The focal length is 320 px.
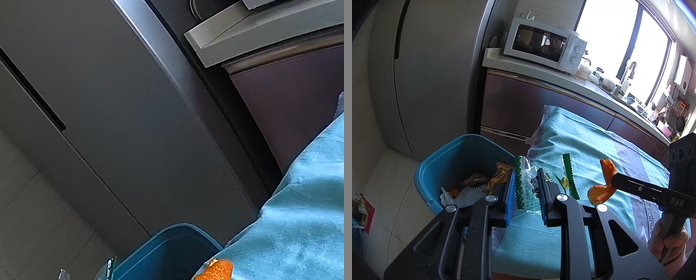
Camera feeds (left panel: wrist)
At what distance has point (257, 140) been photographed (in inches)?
29.18

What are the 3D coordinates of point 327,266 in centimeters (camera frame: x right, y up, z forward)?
(9.5, -7.0, 16.6)

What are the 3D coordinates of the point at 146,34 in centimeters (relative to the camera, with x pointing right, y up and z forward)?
(-4.6, 20.7, 59.6)

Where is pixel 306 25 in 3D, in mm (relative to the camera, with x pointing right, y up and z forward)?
(215, 206, 485)

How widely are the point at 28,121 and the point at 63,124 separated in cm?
20.3

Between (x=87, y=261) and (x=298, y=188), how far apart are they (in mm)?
1363

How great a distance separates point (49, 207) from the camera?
1.34 metres

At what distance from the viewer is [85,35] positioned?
2.143ft

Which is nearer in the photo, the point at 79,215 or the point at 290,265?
the point at 290,265

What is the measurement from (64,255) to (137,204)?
0.57 m

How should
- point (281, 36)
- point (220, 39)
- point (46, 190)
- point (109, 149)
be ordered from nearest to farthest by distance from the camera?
point (281, 36)
point (220, 39)
point (109, 149)
point (46, 190)

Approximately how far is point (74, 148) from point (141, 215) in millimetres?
317

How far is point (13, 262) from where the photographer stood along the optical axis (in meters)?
1.19

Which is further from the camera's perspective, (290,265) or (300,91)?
(300,91)

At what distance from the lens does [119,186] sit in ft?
3.31

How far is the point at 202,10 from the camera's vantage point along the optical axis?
703 mm

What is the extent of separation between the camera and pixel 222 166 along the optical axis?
685mm

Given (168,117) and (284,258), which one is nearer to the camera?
(284,258)

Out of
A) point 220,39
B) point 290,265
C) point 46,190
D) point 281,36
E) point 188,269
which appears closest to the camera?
point 290,265

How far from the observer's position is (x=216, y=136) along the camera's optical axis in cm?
66.4

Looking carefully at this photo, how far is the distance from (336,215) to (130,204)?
91.3 cm

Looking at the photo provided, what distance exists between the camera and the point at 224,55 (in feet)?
2.03

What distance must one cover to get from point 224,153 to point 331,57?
299 mm
